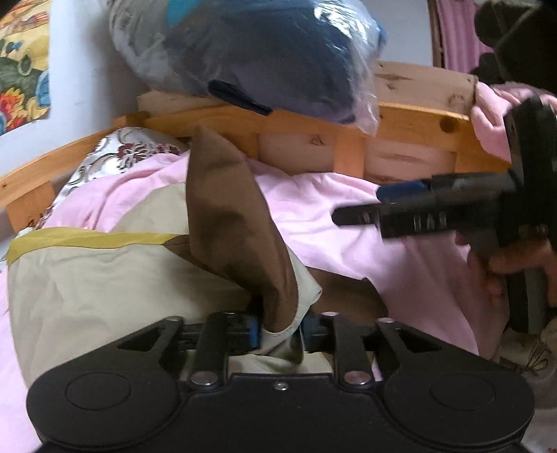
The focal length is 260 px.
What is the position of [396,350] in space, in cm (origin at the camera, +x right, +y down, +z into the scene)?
(3.5, 3.5, 7.0)

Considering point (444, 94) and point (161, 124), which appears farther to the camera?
point (161, 124)

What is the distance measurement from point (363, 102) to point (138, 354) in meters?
0.312

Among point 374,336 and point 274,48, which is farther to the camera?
point 274,48

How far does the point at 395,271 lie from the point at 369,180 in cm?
20.0

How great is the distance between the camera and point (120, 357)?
60mm

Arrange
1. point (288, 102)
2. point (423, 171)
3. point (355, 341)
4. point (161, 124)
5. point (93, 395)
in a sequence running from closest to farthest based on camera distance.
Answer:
point (93, 395) < point (355, 341) < point (288, 102) < point (423, 171) < point (161, 124)

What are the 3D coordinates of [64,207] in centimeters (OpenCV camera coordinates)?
(-35.6, -5.1, 30.3)

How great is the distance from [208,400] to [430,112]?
1.310 ft

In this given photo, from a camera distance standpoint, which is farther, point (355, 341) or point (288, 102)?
point (288, 102)

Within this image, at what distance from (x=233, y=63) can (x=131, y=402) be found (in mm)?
343

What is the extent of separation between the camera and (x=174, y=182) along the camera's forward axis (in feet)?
1.077

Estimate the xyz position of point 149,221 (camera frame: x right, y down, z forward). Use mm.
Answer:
(-146, -19, 252)

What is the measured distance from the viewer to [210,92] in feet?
1.046

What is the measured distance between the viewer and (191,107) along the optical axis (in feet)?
1.436

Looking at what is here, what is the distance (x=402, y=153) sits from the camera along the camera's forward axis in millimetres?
343

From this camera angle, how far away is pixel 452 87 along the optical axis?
0.290m

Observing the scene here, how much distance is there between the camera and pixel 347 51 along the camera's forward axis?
0.229 metres

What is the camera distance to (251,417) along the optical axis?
0.046 metres

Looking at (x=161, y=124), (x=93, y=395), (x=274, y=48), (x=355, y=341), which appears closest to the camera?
(x=93, y=395)

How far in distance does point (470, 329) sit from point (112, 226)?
406mm

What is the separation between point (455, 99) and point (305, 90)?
0.250 m

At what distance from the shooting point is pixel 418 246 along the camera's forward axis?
0.234 meters
